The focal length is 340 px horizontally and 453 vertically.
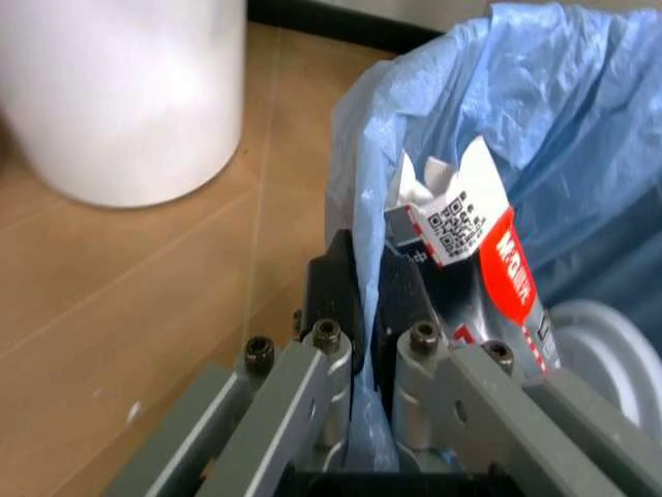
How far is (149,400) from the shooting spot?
1.237 ft

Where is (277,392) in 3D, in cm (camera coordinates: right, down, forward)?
(-1.2, 2.3, 7.4)

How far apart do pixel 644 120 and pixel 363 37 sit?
0.791 meters

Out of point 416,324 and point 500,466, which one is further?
point 416,324

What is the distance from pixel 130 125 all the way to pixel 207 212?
14.1cm

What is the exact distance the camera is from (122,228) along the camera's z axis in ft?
1.564

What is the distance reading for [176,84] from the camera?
0.414m

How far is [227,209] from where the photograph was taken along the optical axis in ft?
1.742

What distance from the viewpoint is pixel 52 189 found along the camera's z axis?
485mm

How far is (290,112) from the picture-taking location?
684 mm

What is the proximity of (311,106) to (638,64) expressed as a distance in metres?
0.607

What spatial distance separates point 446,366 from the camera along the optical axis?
82 mm

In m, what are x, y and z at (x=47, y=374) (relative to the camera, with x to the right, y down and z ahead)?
(-0.317, 0.103, 0.368)

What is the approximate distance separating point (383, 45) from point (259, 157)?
472 millimetres

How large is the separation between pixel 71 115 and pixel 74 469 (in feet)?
0.975

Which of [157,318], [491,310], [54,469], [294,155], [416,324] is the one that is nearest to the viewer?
[416,324]

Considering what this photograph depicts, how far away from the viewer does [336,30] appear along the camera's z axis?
851mm

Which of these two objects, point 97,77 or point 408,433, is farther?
point 97,77

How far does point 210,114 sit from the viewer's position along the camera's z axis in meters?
0.483

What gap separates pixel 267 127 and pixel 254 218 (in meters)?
0.181

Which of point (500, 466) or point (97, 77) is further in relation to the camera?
point (97, 77)

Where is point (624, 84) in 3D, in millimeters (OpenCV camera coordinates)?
(139, -59, 158)

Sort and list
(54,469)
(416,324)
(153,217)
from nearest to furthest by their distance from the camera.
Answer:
(416,324)
(54,469)
(153,217)
